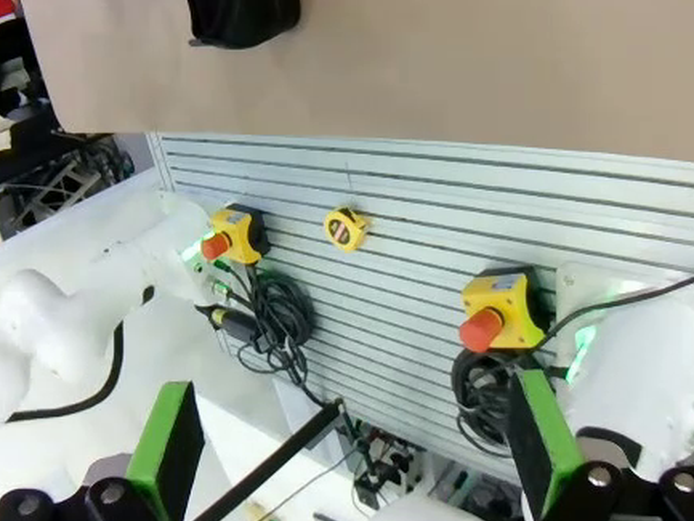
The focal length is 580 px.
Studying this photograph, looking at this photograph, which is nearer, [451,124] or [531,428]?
[531,428]

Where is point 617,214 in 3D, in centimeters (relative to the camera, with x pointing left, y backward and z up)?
(-27.0, -53.7, 4.3)

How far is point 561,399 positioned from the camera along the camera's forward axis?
677 mm

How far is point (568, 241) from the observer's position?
59.3 centimetres

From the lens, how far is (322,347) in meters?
1.029

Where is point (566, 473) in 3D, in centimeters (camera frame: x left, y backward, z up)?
(-4.3, -10.3, -4.2)

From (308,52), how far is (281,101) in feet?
0.242

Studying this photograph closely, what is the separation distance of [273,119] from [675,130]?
1.312ft

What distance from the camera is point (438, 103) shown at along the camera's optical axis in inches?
17.86

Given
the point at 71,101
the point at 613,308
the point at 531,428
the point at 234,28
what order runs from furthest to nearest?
the point at 71,101
the point at 613,308
the point at 234,28
the point at 531,428

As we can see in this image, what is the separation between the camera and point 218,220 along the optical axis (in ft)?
3.100

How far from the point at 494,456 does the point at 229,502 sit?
1.321ft

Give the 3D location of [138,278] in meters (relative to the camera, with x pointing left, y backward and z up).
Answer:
(0.355, -0.952, -0.033)

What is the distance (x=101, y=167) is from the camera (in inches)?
122.07

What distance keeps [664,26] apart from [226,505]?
698 mm

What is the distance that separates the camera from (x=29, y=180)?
3032 millimetres

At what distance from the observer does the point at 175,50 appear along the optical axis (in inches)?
25.54

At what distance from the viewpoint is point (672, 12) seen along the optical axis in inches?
11.69

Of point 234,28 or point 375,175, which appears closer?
point 234,28

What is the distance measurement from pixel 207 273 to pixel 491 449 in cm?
57.2

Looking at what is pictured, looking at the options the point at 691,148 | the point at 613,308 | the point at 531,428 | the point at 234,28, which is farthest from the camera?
the point at 613,308

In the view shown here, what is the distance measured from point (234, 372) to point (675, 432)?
207.4cm

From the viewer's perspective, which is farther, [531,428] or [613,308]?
[613,308]
